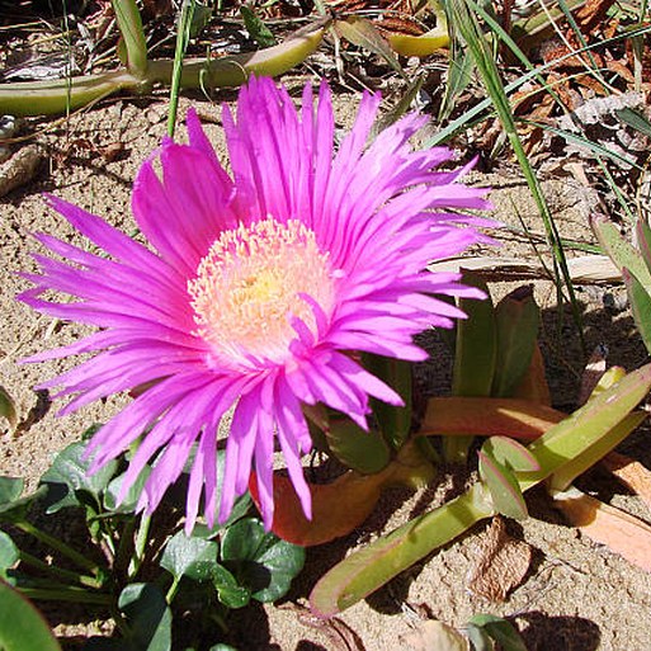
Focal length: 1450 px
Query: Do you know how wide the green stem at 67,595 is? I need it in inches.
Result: 0.1 inches
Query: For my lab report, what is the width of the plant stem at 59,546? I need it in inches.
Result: 0.1 inches
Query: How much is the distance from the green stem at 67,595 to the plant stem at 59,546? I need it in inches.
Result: 0.5 inches
